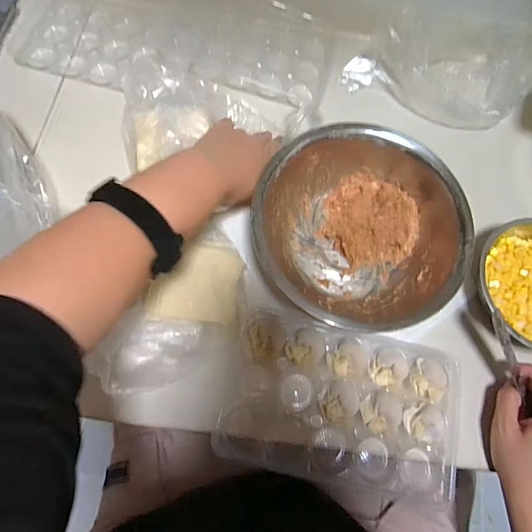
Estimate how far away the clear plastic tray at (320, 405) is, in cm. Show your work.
Edge pixels: (219, 417), (455, 477)
True size ≈ 24.2 cm
Size in pixels = sqrt((455 - 219)^2 + (477 - 417)^2) = 244 px
Focal length ≈ 410 px
Distance = focal length * true size / size in pixels = 410 * 24.2 / 244 = 40.7 cm
